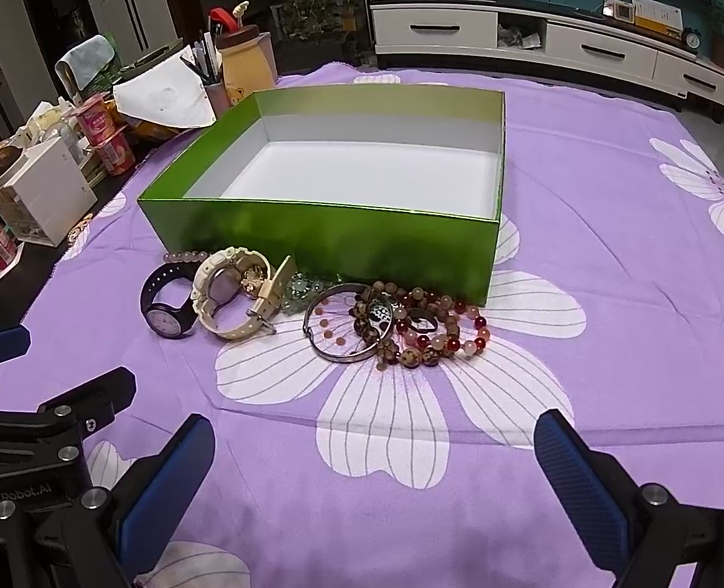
Query: Can you tell how far the spot at (138, 82) is from the camera? No need to be exact.
Result: Approximately 48 centimetres.
Query: Of the spot at (438, 317) and the spot at (499, 71), which sits deeper in the scene?
Result: The spot at (499, 71) is further.
Query: The spot at (508, 3) — depth? No need to be exact.
Result: Approximately 132 centimetres.
Query: What distance is the spot at (124, 90) from the camera at? No need to be exact.
Result: Approximately 46 centimetres.
Query: What is the depth value of the spot at (128, 291)? No need to be exact.
Result: Close to 31 centimetres.
Query: Could you tell me how far apart the spot at (508, 3) and the spot at (468, 34) really are? No need to be exact.
Result: 27 centimetres or so.
Query: Between the spot at (124, 90) and the spot at (138, 82), what's the distance? No need to be exact.
Result: My estimate is 3 centimetres.
Query: The spot at (499, 71) from the spot at (438, 317), distance? No need to be exact.
Result: Close to 186 centimetres.
